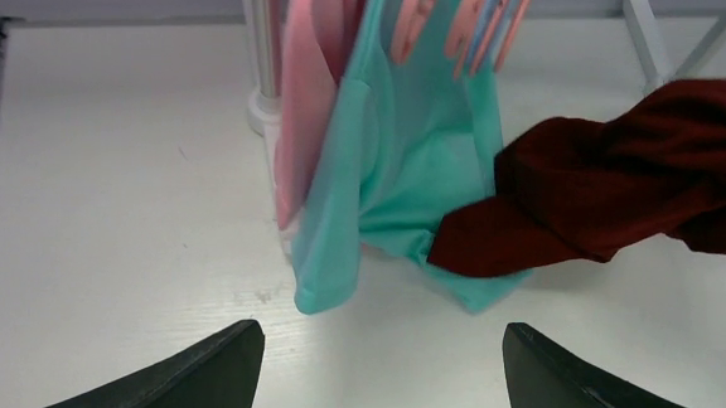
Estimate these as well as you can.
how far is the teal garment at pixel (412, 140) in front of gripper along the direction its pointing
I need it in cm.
32.4cm
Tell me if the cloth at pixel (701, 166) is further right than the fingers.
yes
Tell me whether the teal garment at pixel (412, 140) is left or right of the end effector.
right
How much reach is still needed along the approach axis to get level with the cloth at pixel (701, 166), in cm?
20.1cm
